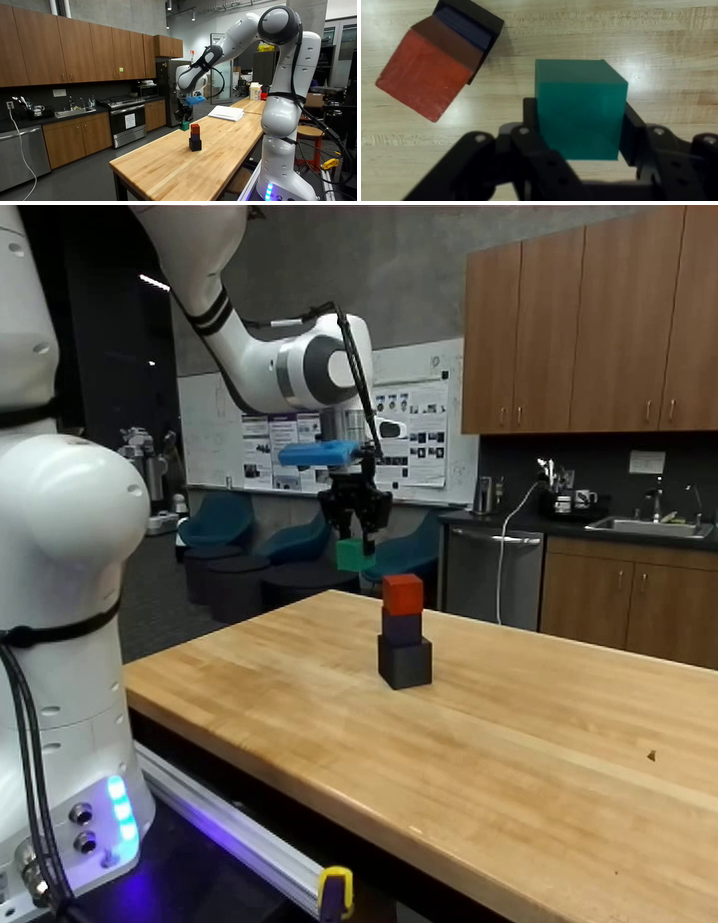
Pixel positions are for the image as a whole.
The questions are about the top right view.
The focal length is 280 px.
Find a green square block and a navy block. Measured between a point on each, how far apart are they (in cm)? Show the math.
Green square block: at (581, 119), depth ≈ 15.2 cm
Navy block: at (465, 28), depth ≈ 24.3 cm
Difference in the image plane ≈ 10.7 cm
Depth difference = 24.3 - 15.2 = 9.1 cm
Distance = √(difference in the image plane² + depth difference²) = √(10.7² + 9.1²) = 14.0 cm
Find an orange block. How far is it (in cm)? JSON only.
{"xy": [425, 76], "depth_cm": 18.5}
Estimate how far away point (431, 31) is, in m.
0.194
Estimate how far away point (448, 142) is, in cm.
40.3
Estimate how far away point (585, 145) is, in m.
0.155
